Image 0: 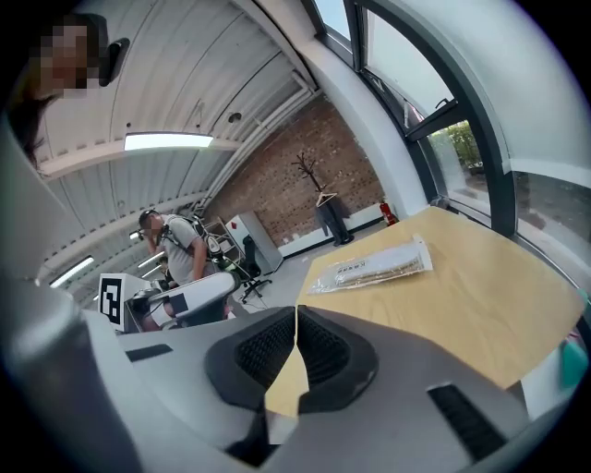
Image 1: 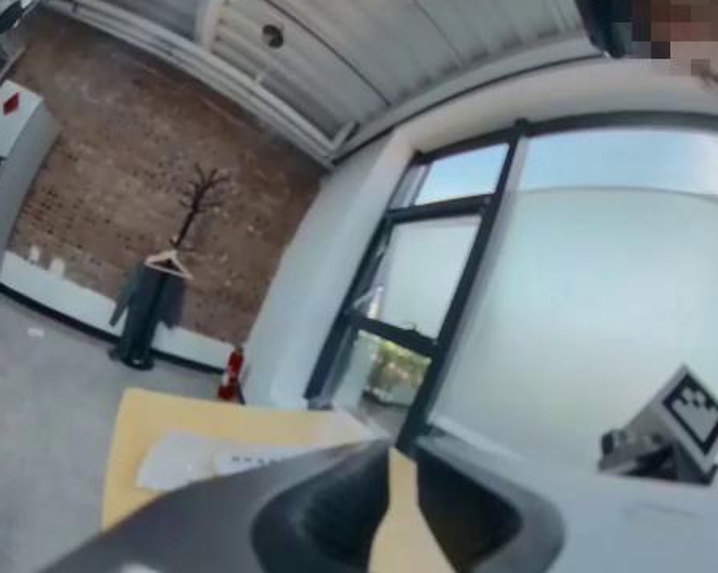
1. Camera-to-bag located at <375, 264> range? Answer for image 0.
I'd say 1.1 ft.
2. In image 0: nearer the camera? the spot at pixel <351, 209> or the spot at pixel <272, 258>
I'd say the spot at pixel <351, 209>.
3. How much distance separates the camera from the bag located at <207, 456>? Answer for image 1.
Roughly 1.0 ft.
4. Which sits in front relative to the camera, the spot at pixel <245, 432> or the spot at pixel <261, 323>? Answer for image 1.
The spot at pixel <245, 432> is nearer the lens.
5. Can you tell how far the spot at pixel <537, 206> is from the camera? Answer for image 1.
About 3.4 ft from the camera.
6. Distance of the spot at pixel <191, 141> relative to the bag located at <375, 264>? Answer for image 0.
It's about 7.9 ft.
